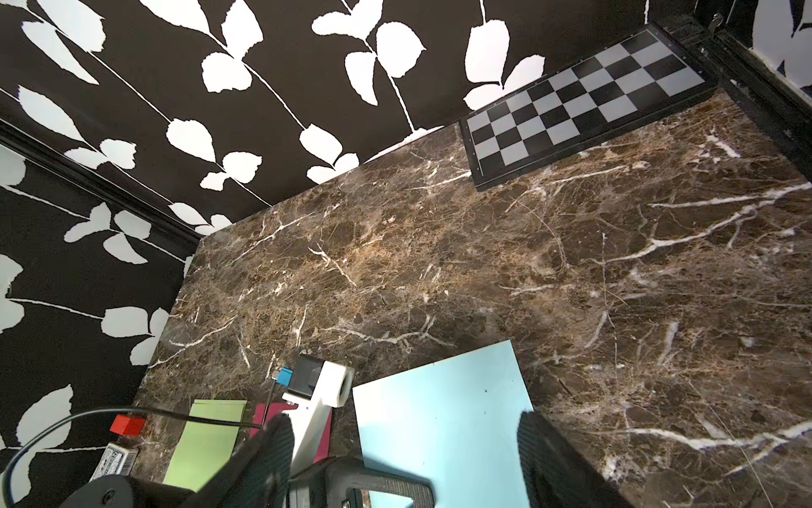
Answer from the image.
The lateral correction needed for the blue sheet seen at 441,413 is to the right.
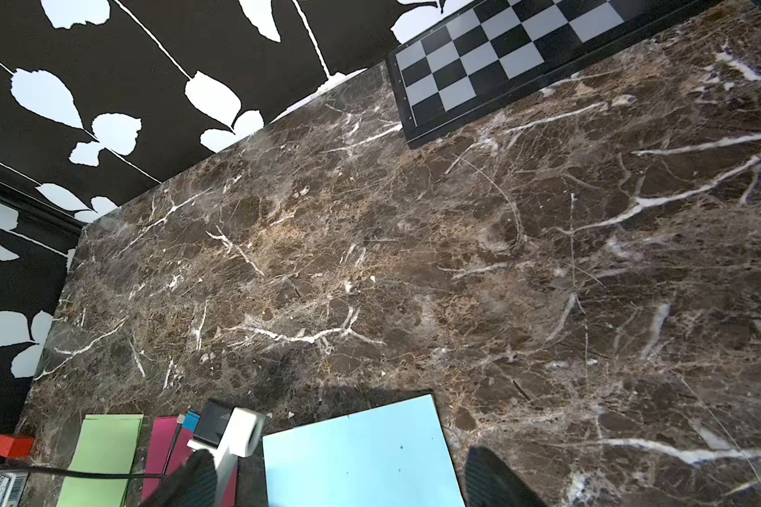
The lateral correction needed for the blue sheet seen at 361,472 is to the right.
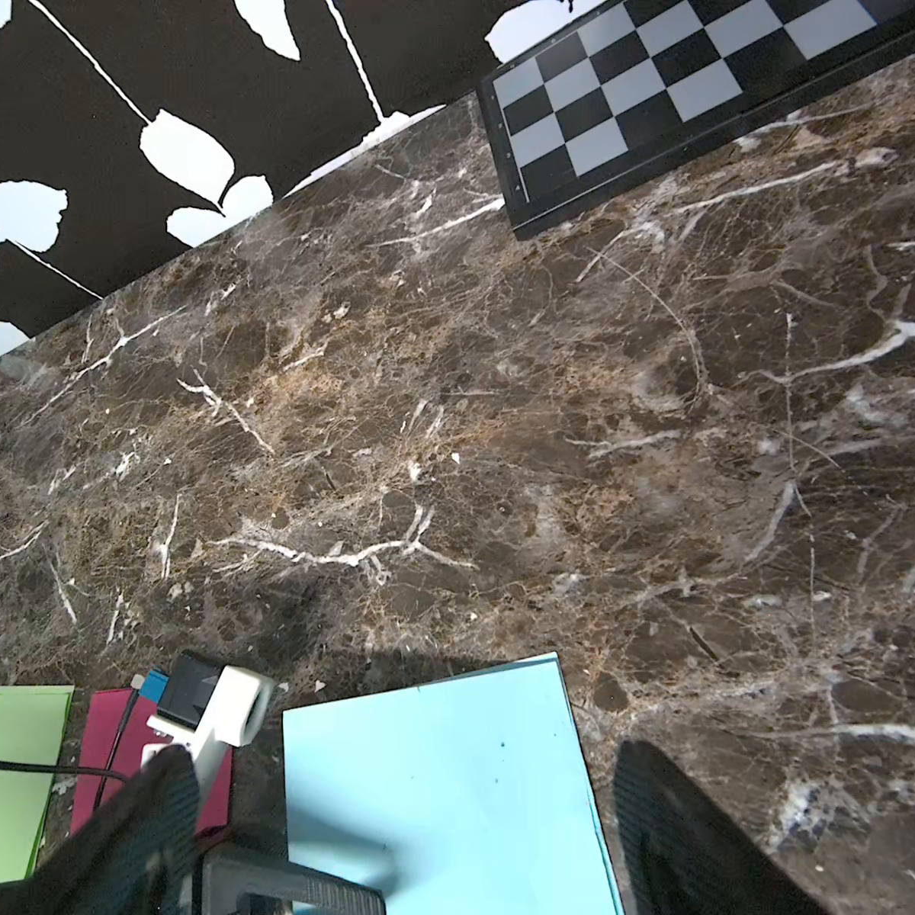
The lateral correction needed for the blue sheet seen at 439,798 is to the right.
